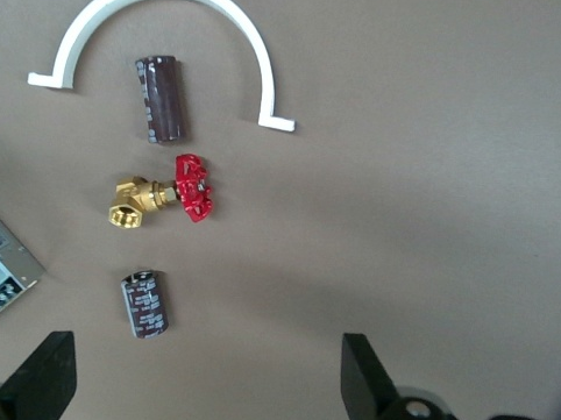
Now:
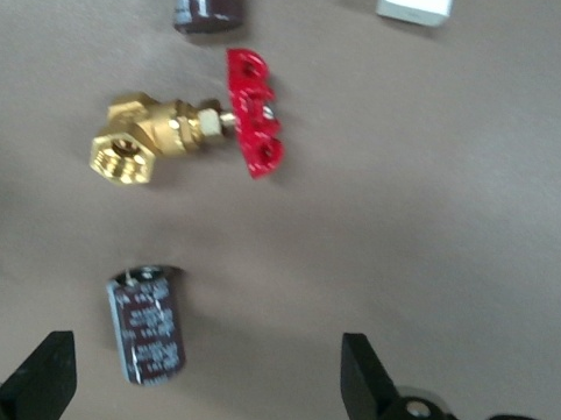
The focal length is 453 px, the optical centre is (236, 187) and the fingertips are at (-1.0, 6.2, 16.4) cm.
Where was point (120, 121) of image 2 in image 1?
[123, 195]
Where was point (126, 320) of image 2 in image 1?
[132, 302]
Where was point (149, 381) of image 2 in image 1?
[147, 335]
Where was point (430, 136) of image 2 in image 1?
[298, 188]
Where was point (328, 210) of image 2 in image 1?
[245, 233]
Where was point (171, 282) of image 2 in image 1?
[157, 279]
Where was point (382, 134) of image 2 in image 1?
[271, 188]
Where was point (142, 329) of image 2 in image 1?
[142, 306]
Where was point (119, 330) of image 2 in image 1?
[129, 308]
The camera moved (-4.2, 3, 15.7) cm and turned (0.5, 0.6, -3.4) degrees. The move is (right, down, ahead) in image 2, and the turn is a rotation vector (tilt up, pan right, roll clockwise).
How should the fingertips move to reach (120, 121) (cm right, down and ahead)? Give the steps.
Same point in image 1: (123, 195)
Lens distortion: small
With the camera's turn undone = (123, 195) rotated by (-0.5, -0.6, 3.4) degrees = (118, 192)
Disparity in y = 192 - 121 = 71 px
Pixels from centre = 192 - 187 = 5 px
Depth = (focal length * move down - pixels from centre * move ahead) / disparity = (453 * 3 - 5 * 15.7) / 71 = (1359 - 78.5) / 71 = 1280.5 / 71 = 18.0 cm
Right of the camera = (x - centre x) * depth / focal length = (120 - 236) * 18.0 / 453 = -4.6 cm
Down from the camera = (y - centre y) * depth / focal length = (121 - 187) * 18.0 / 453 = -2.6 cm
Offset = (right, down, depth) - fingertips = (-4.6, -2.6, 18.0) - (-1.0, 6.2, 16.4) = (-3.6, -8.8, 1.6) cm
If I closed now, would that point be between the fingertips? no
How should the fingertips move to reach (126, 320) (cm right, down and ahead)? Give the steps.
Same point in image 1: (132, 302)
Lens distortion: small
With the camera's turn undone = (132, 302) rotated by (-0.5, -0.6, 3.4) degrees = (120, 300)
Disparity in y = 300 - 320 = -20 px
Pixels from centre = 300 - 187 = 113 px
Depth = (focal length * move down - pixels from centre * move ahead) / disparity = (453 * 3 - 113 * 15.7) / (-20) = (1359 - 1774.1) / (-20) = -415.1 / (-20) = 20.8 cm
Right of the camera = (x - centre x) * depth / focal length = (126 - 236) * 20.8 / 453 = -5.1 cm
Down from the camera = (y - centre y) * depth / focal length = (320 - 187) * 20.8 / 453 = 6.1 cm
Offset = (right, down, depth) - fingertips = (-5.1, 6.1, 20.8) - (-1.0, 6.2, 16.4) = (-4.1, -0.1, 4.4) cm
If I closed now, would that point be between the fingertips? no
